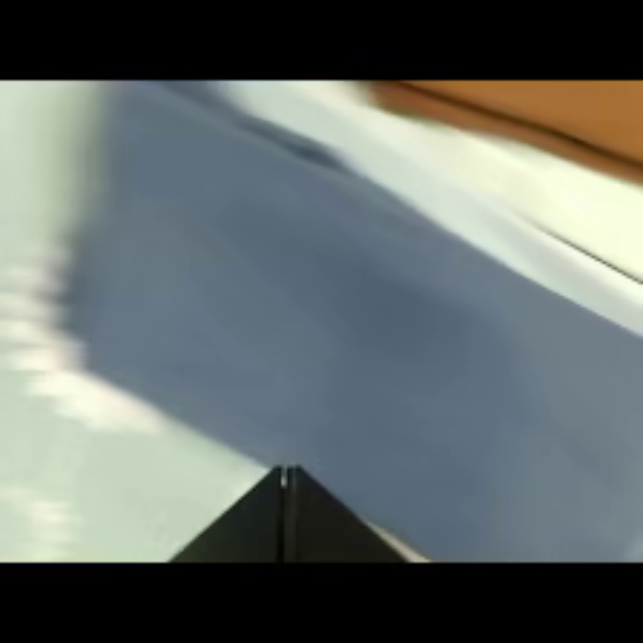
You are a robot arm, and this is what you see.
How far away does the spot at pixel (452, 380) sit from the point where this was shot?
=> It's roughly 0.411 meters from the lens.
What's the distance from my viewpoint to the spot at pixel (104, 383)?
=> Somewhere near 0.448 meters.
Tell me how far into the scene the spot at pixel (179, 282) sits, measured from the camera.
=> Maybe 0.422 meters.
Where along the depth axis is the spot at pixel (632, 271), counting from the camera?
=> It's roughly 0.390 meters from the lens.
